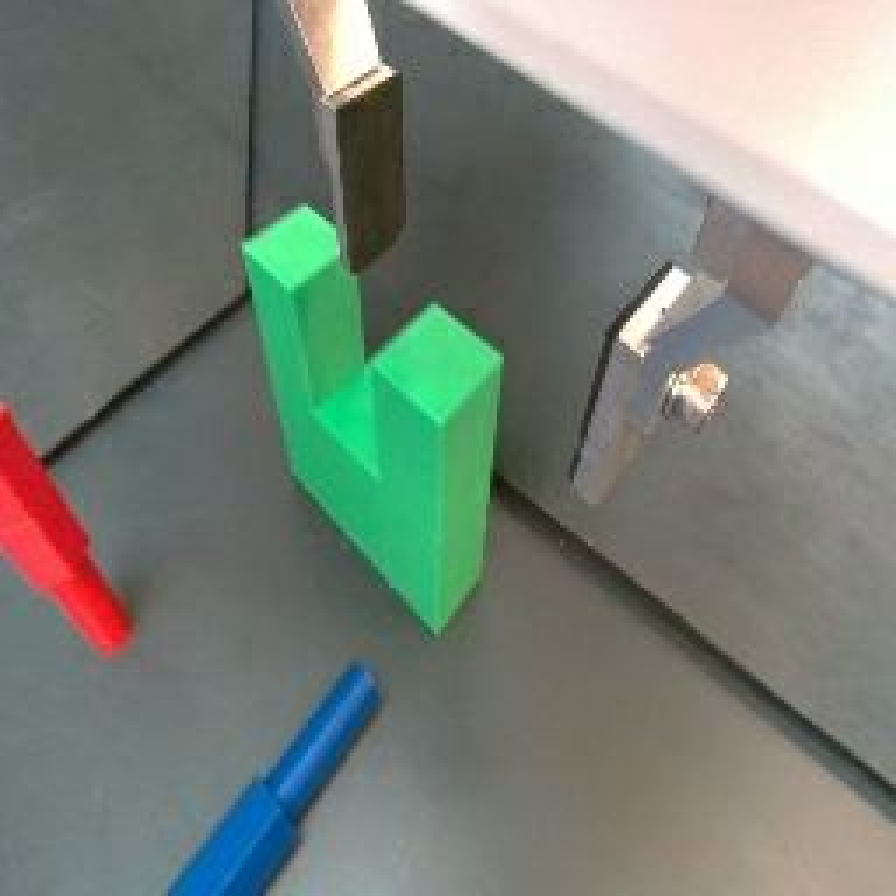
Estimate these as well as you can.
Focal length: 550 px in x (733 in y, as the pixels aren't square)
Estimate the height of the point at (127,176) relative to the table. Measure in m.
0.06
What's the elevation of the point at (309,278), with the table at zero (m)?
0.10
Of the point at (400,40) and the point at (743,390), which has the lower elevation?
point at (743,390)
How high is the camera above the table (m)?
0.22
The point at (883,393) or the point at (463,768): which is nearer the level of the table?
point at (463,768)
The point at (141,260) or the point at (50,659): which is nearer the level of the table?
point at (50,659)
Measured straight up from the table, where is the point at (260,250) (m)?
0.10
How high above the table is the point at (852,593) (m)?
0.04
